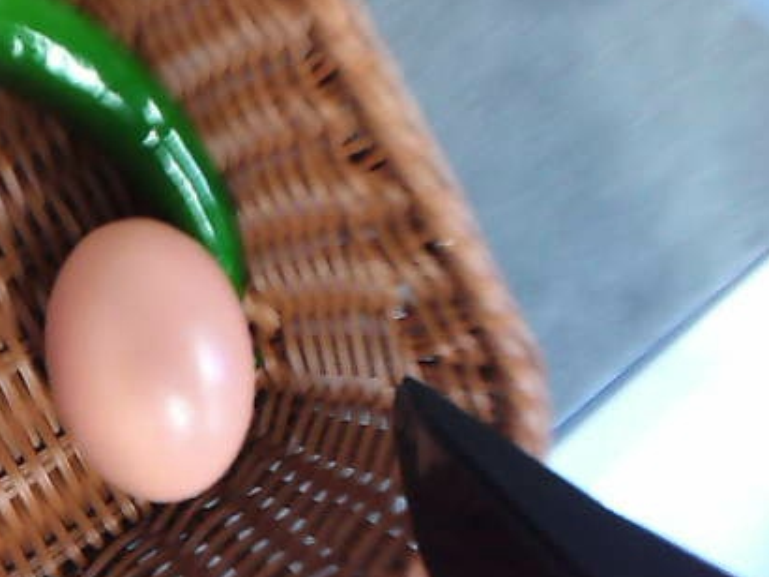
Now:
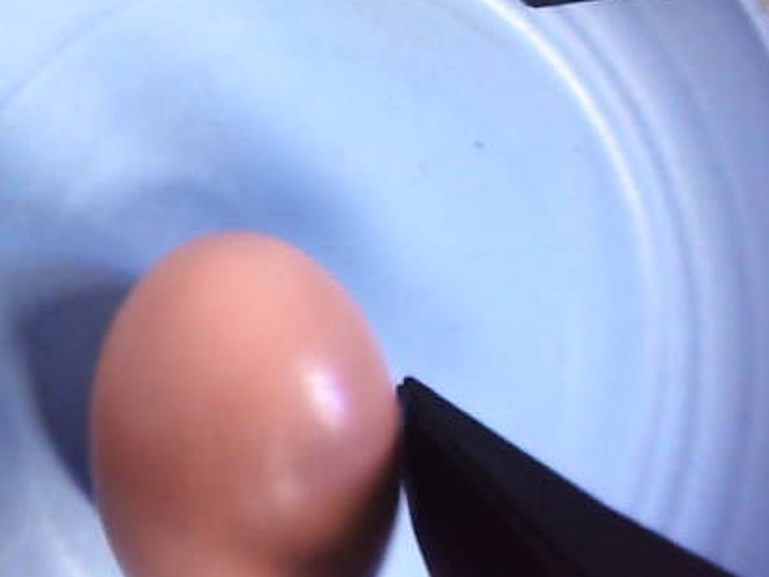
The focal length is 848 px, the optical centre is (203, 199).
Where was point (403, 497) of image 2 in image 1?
on the gripper
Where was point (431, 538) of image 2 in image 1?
on the gripper
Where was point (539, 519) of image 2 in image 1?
on the gripper
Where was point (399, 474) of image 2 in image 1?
on the gripper
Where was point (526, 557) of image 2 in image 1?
on the gripper
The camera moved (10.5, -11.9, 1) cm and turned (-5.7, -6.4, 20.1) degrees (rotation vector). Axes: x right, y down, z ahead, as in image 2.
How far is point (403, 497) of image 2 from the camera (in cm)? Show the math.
In image 1: it moves with the camera, so can't triangulate
Depth by eye: about 11.7 cm
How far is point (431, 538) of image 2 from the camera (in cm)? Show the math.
In image 1: it moves with the camera, so can't triangulate
Depth by eye: about 11.0 cm
